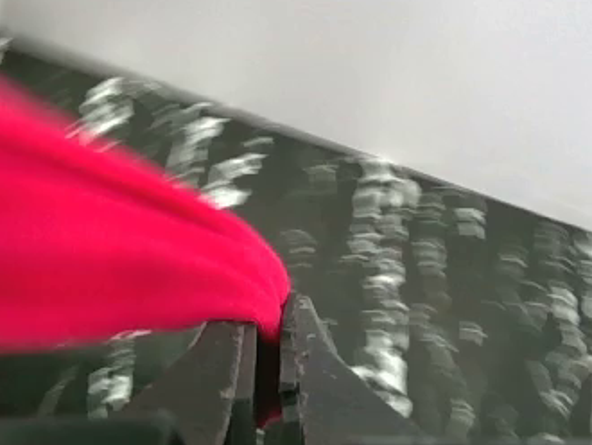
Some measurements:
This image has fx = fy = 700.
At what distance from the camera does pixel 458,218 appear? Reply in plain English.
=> Roughly 604 mm from the viewpoint.
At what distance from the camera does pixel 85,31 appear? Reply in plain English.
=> Roughly 507 mm from the viewpoint.
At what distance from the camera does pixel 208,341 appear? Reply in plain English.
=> Roughly 113 mm from the viewpoint.
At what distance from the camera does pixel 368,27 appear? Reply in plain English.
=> Roughly 462 mm from the viewpoint.
